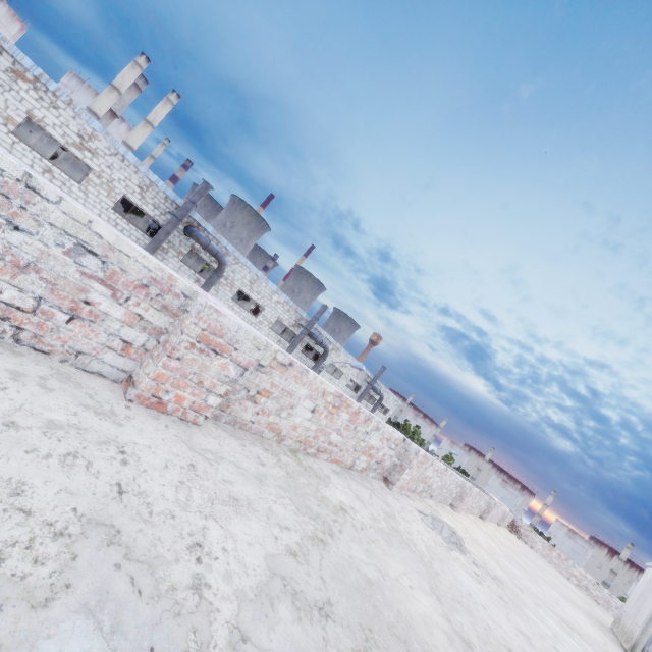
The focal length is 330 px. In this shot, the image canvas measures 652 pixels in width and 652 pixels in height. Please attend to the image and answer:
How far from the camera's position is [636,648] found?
7.43 meters

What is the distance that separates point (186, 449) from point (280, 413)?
126 cm

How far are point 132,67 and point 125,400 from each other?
83.8 meters

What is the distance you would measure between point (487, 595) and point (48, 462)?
188 inches

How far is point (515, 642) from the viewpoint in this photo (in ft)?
10.3

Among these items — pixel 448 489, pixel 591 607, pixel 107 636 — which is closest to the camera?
pixel 107 636

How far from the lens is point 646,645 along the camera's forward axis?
739 cm

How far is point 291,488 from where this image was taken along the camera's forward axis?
264 centimetres

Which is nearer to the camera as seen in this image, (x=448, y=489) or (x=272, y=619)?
(x=272, y=619)

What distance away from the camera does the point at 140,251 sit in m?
1.94

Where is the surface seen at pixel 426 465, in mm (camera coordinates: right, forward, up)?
(1945, 6320, -2696)

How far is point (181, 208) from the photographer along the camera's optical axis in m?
18.6

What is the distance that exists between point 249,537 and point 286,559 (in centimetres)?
26

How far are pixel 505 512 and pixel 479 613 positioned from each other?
14.9 m

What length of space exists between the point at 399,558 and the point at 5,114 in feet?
70.4

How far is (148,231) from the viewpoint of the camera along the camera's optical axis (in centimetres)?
3516

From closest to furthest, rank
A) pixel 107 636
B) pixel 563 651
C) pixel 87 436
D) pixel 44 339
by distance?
pixel 107 636, pixel 87 436, pixel 44 339, pixel 563 651

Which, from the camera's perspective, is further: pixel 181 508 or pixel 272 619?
pixel 181 508

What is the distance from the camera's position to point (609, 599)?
49.5ft

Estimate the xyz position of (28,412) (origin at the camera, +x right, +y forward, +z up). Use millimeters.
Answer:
(-1295, 1417, -374)

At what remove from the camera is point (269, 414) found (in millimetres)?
3143

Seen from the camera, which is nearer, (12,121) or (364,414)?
(364,414)

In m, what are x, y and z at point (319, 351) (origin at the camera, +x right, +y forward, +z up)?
(-0.65, 31.98, -2.55)
